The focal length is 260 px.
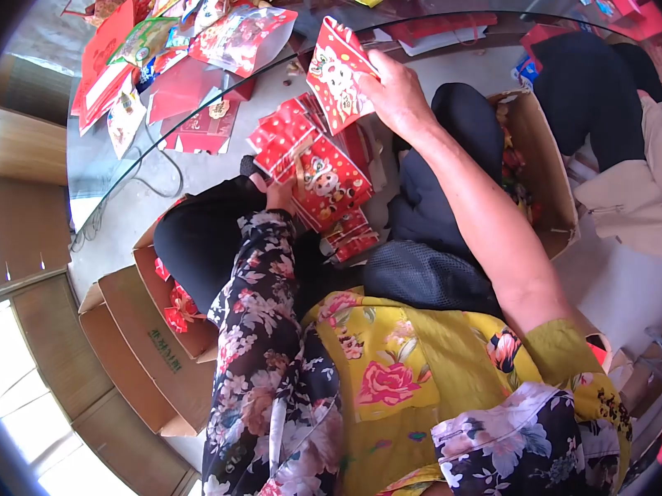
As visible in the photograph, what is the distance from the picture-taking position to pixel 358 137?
585mm

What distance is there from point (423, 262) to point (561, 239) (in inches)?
24.34

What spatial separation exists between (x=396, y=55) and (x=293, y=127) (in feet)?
1.33

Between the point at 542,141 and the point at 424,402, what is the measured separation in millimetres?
652

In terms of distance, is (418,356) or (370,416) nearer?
(370,416)

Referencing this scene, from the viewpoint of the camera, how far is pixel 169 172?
2.747ft

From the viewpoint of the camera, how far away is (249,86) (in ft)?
2.34

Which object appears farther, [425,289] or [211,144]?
[211,144]

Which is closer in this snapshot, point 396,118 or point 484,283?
point 396,118

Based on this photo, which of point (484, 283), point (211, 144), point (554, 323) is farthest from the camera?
point (211, 144)

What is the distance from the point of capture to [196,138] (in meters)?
0.79

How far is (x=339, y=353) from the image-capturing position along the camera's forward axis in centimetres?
26.4

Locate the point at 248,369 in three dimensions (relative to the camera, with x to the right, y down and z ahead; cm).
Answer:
(-8.5, 12.3, 22.8)

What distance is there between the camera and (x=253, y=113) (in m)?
0.75

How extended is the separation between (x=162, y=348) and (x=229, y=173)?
2.031ft

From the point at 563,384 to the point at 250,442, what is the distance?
0.28 metres

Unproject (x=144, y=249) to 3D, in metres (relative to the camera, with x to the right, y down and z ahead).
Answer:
(-0.530, 0.009, 0.579)

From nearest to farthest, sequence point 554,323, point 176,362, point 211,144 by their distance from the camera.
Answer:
point 554,323
point 176,362
point 211,144

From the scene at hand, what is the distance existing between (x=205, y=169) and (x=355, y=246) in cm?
60.3

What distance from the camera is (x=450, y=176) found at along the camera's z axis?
9.38 inches

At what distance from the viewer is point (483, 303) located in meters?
0.30

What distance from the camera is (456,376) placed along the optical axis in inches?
7.64

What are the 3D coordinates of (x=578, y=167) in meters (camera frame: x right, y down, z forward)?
(0.939, -0.298, 0.579)
